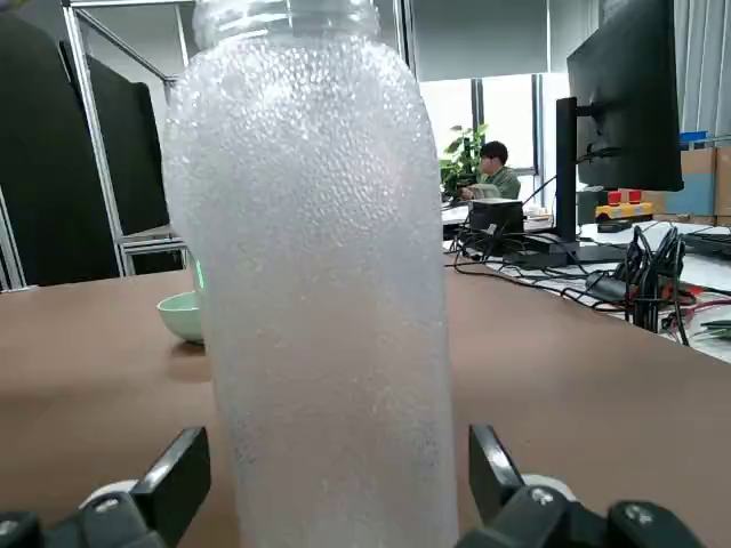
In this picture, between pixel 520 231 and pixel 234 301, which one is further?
pixel 520 231

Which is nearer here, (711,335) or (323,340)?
(323,340)

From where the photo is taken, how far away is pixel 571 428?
12.76 inches

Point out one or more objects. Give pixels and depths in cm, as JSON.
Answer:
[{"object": "bottle", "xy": [321, 287], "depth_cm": 11.9}]

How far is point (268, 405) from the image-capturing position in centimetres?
12.7

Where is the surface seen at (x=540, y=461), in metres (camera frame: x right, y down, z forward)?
(0.115, 0.123, 0.290)

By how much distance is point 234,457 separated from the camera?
0.452ft

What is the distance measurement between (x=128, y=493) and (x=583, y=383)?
38.3 centimetres

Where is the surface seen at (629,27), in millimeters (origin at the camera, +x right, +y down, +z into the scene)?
(434, -410, 724)

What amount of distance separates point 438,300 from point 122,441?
13.71 inches

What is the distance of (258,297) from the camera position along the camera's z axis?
0.395ft

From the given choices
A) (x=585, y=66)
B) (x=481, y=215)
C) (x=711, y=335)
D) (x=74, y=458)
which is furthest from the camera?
(x=481, y=215)

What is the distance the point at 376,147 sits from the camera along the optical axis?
0.118 m

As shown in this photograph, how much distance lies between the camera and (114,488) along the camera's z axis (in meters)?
0.104

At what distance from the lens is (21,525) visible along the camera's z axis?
3.58 inches

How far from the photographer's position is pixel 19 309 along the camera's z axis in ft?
3.107

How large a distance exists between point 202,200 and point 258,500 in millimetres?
92

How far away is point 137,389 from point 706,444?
1.642 ft
